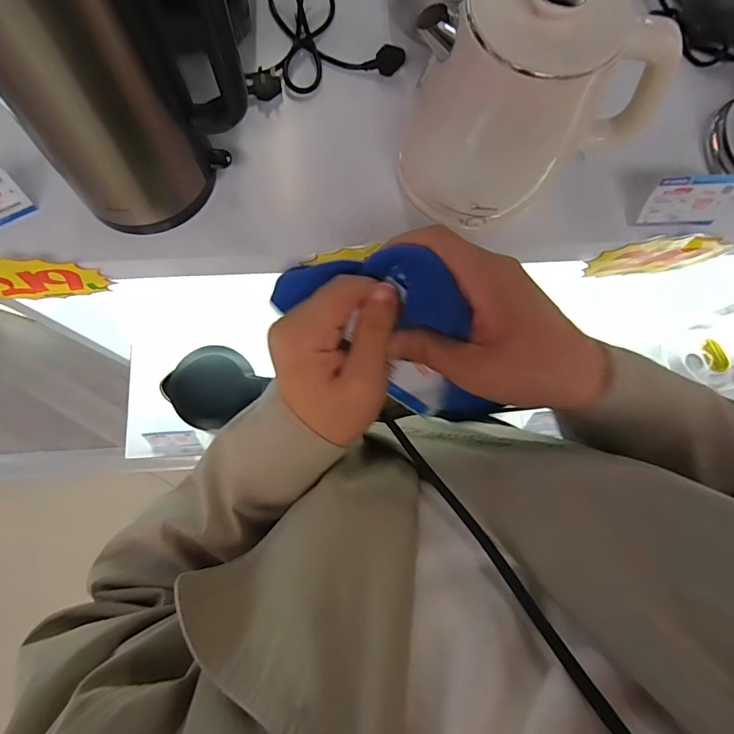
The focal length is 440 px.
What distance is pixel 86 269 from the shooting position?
0.489 metres

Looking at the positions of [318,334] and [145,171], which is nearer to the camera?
[318,334]

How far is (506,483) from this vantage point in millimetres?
237

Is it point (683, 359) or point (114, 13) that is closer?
point (114, 13)

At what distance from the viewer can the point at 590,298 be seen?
1.319 meters

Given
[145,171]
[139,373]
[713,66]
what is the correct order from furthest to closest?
[139,373]
[713,66]
[145,171]

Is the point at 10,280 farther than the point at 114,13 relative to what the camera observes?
Yes

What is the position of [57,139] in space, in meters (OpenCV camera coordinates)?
(-0.278, -0.203, 0.366)

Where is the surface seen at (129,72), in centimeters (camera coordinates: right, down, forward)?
(-20.0, -24.7, 34.6)

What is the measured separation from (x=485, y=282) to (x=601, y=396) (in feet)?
0.297

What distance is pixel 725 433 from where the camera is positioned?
0.293 meters

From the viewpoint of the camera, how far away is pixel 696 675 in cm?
15.6

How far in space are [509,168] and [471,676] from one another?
16.55 inches

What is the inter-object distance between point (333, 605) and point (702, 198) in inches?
23.16

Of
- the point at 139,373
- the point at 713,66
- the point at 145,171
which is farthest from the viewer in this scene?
the point at 139,373

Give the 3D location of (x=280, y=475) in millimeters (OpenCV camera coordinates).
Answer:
(-52, 63, 258)

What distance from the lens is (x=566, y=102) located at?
38.5 centimetres

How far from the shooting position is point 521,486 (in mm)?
234

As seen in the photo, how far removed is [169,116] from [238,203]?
12.5cm

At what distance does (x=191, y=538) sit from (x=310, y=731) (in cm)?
15.4

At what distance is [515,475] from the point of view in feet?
0.796

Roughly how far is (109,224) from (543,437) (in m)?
0.495

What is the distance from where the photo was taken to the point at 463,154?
1.450 feet
